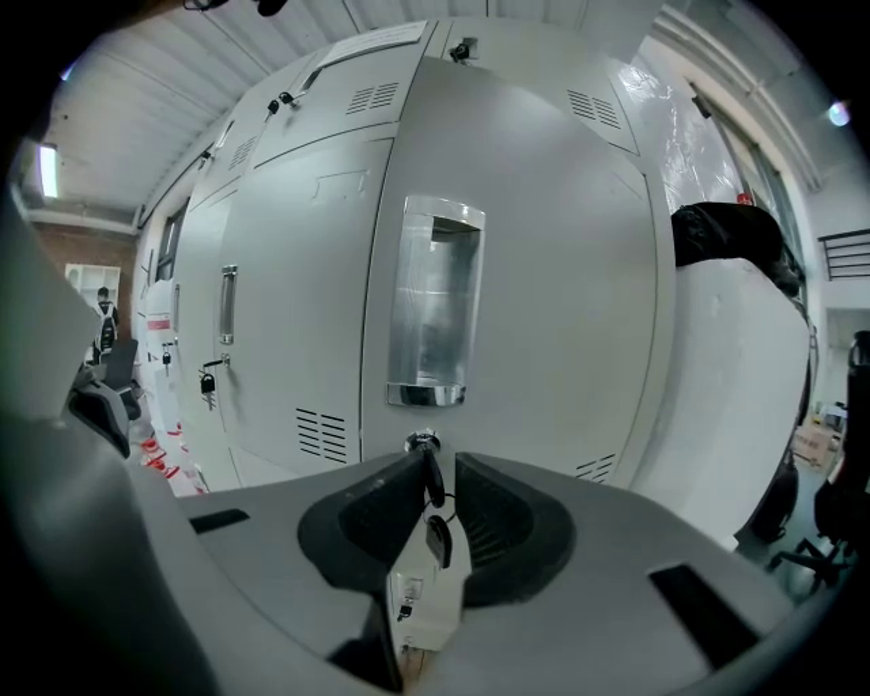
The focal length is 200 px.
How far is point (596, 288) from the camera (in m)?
0.159
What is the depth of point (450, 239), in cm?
17.3
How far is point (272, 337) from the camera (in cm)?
20.7
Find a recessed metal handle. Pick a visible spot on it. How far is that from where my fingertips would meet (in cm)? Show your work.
Where the fingertips would meet: pixel (424, 446), depth ~ 10.7 cm
Recessed metal handle: pixel (435, 307), depth ~ 18.1 cm
Ahead = object depth - fingertip depth = 18.1 - 10.7 = 7.4 cm
Right of the fingertips ~ 0.5 cm
Down from the fingertips ~ -9.1 cm
Total distance = sqrt(ahead**2 + right**2 + down**2) = sqrt(7.4**2 + 0.5**2 + (-9.1)**2) = 11.7 cm
